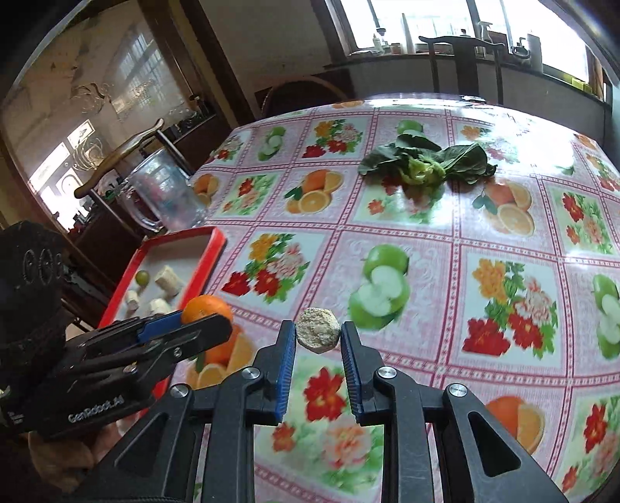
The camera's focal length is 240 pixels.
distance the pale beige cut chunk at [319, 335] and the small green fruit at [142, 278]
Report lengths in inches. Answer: 13.3
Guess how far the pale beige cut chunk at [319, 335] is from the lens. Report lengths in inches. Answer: 4.6
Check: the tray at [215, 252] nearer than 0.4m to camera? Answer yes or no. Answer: Yes.
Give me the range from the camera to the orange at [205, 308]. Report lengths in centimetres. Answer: 13.9
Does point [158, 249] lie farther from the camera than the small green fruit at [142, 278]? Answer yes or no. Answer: Yes.
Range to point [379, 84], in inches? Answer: 43.5
